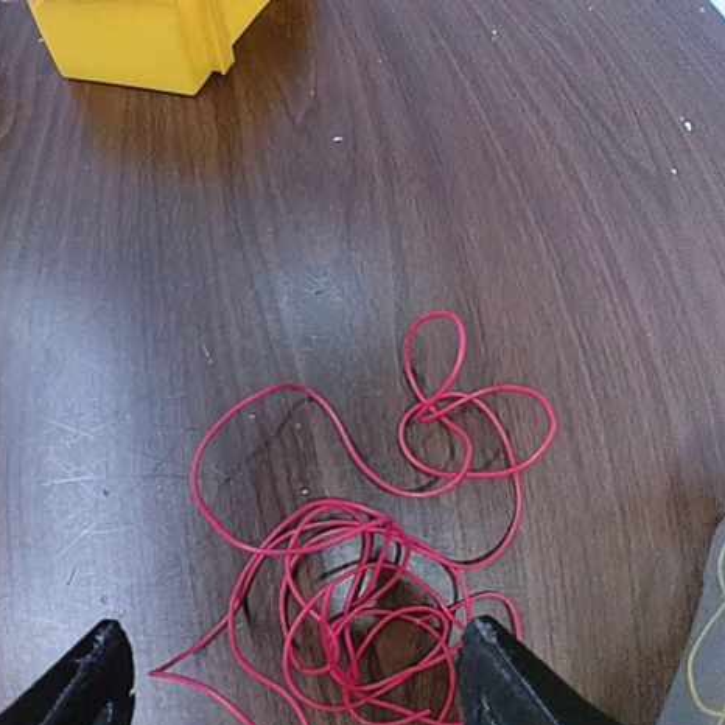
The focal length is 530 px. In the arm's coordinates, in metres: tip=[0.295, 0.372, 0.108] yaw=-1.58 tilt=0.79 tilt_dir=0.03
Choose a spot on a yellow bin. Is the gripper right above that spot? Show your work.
Yellow bin: at (164, 45)
Where the gripper would land: (305, 615)
Offset right in the image ≈ -0.064 m
Offset up in the image ≈ 0.257 m
Image right, in the arm's axes = (cos(yaw), sin(yaw)) = (cos(-1.58), sin(-1.58)) = (-0.009, -1.000)
Image up, in the arm's axes = (-sin(yaw), cos(yaw)) = (1.000, -0.009)
Move = offset right × image right + offset up × image up = -0.064 × (-0.009, -1.000) + 0.257 × (1.000, -0.009) = (0.258, 0.062) m
Target = tip + move = (0.295, 0.372) + (0.258, 0.062) = (0.553, 0.434) m
Length of the move = √(0.258² + 0.062²) = 0.265 m
Lined up (within 0.02 m)? 0.265 ≥ 0.02, so no
